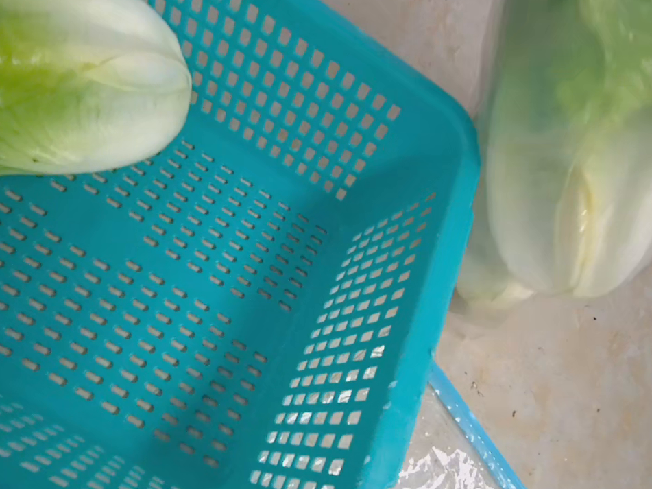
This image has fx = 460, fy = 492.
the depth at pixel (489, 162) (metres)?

0.255 m

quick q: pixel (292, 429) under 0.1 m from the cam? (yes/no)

no

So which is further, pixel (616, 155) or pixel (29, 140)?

pixel (616, 155)

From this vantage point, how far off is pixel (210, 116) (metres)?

0.290 m

